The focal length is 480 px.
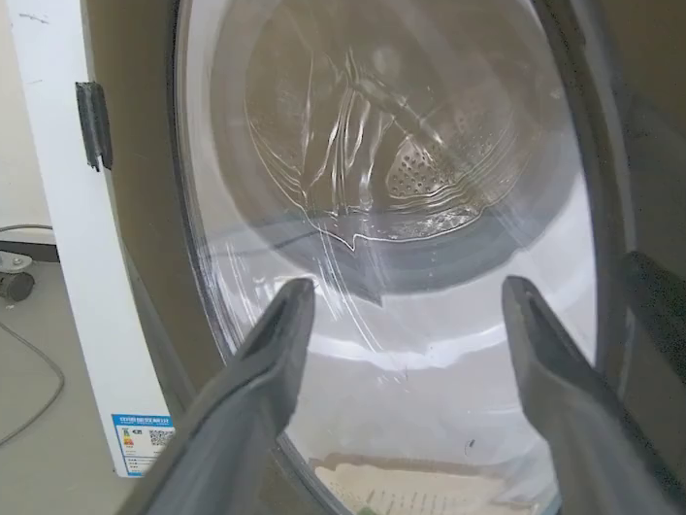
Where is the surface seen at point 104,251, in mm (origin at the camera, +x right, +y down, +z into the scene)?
(-212, -5, 456)

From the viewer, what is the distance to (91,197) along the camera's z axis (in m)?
0.430

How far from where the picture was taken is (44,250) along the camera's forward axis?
1057mm

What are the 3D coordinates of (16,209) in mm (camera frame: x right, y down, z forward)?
(-645, -95, 1028)

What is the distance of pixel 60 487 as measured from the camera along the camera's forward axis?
643mm

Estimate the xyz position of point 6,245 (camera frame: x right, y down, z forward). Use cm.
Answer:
(-68.3, -2.4, 105.4)

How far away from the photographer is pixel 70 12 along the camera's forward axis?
36.1 centimetres

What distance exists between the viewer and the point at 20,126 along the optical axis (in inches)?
37.11

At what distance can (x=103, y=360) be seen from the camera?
1.715 feet

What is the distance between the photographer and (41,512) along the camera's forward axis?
61.2cm

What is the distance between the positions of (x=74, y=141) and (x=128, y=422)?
1.066 feet

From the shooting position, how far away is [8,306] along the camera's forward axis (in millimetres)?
962

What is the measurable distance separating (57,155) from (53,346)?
1.886 ft

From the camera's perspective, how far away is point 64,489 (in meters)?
0.640
